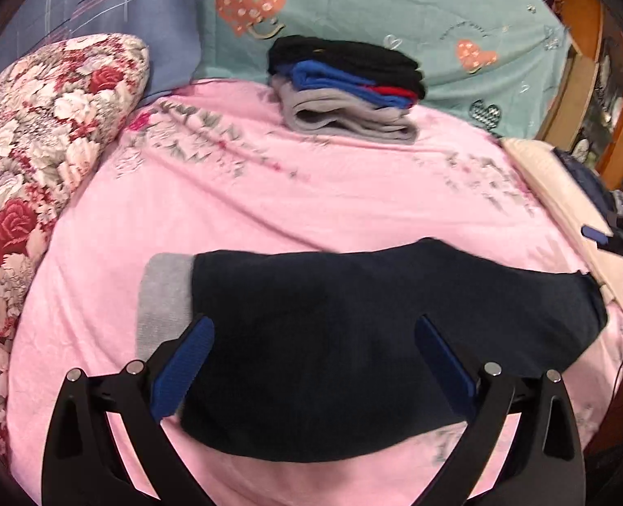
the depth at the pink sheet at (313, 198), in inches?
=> 11.4 inches
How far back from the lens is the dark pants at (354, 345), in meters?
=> 0.161 meters
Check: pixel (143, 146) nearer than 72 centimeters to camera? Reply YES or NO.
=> YES
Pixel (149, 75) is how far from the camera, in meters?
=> 0.347 meters
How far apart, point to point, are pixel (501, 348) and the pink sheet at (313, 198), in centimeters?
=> 26.4 centimeters
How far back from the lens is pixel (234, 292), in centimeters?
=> 15.5 centimeters
